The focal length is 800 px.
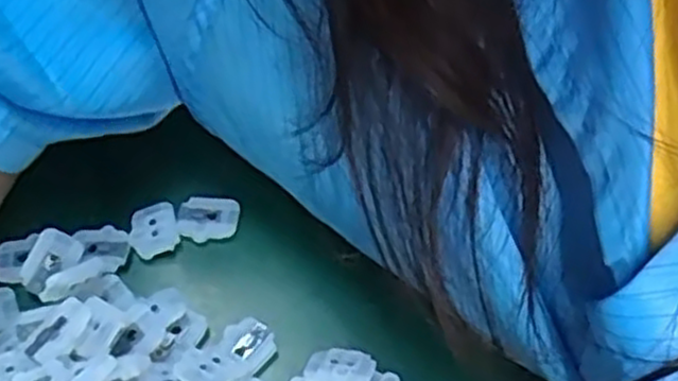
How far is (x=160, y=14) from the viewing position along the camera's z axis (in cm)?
24.9

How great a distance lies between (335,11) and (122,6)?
0.111m

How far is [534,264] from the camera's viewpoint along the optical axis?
0.214 meters

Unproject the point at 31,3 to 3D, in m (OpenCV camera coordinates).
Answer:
(-0.101, -0.061, 0.263)

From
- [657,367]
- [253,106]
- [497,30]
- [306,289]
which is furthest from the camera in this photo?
[306,289]

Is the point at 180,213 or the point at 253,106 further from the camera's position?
the point at 180,213

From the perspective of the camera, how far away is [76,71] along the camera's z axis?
0.262 m

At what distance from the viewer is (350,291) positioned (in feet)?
0.915

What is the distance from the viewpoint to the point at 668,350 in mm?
171

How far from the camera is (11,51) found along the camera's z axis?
0.809 ft

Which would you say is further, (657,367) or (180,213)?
(180,213)

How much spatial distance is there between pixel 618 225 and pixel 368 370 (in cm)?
10.4

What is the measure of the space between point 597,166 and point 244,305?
13.7 cm

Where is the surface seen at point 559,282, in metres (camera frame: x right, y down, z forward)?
(0.060, 0.025, 0.216)

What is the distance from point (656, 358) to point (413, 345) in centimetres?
10.5

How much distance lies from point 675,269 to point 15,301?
0.708 feet

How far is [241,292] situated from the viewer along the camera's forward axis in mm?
281

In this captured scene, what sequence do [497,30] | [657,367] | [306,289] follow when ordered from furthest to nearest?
[306,289] → [497,30] → [657,367]

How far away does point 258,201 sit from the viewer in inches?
11.80

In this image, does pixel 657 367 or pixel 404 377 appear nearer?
pixel 657 367

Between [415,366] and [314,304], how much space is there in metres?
0.041

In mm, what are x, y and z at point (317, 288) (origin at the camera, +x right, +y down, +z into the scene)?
(-7, 34, 280)

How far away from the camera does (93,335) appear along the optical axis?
25.3 centimetres
